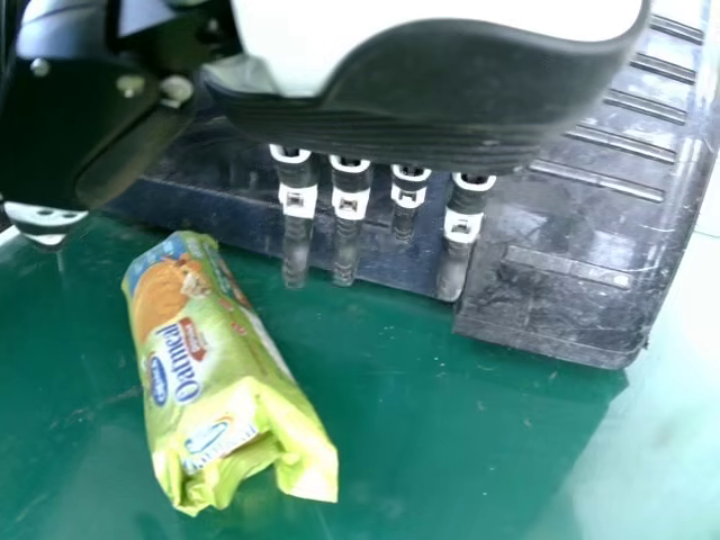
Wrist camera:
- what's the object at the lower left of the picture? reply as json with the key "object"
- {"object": "opened packet of oatmeal biscuits"}
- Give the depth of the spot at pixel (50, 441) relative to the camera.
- 132 mm.
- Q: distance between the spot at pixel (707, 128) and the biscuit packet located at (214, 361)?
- 226 mm.
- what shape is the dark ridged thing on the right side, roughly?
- boxy, with a rounded corner
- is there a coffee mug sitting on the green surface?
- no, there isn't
